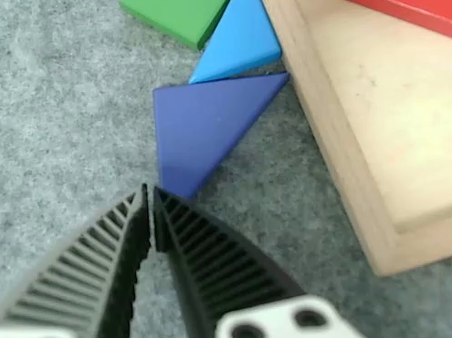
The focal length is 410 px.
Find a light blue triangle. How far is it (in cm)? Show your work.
Pixel: (244, 31)
Endpoints: (217, 26), (280, 58)
Size in pixels = sqrt((280 - 217)**2 + (58 - 26)**2) = 71 px
Actual size ~ 2.5 cm
Distance = focal length * actual size / size in pixels = 410 * 2.5 / 71 = 14.4 cm
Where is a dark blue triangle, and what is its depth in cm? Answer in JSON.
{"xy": [201, 127], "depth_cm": 13.8}
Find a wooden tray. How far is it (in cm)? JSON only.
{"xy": [326, 131], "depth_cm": 13.2}
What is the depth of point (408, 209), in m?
0.129
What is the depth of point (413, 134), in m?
0.135
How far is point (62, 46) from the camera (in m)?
0.162
